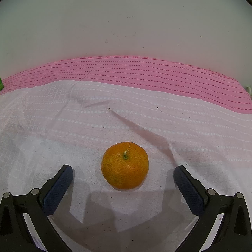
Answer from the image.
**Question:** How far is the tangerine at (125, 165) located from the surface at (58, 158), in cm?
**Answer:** roughly 7.6 cm

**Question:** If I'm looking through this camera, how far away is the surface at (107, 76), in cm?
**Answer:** roughly 22.1 cm

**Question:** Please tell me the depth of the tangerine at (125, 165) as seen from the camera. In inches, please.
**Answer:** roughly 3.5 in

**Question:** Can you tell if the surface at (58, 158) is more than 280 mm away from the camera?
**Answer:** no

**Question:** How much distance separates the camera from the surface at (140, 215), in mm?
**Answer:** roughly 82 mm

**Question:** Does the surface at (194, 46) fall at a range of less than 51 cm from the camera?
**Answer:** yes

